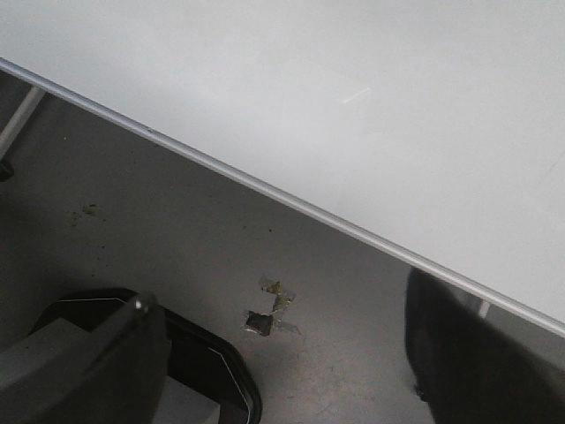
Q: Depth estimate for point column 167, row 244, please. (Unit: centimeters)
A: 110.7
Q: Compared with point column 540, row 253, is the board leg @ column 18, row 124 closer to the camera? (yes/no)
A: No.
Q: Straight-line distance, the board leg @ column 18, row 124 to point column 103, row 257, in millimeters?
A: 430
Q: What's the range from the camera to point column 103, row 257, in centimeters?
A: 110.0
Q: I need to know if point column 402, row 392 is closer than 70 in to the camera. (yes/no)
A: Yes.
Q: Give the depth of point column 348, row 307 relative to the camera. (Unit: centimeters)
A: 106.4
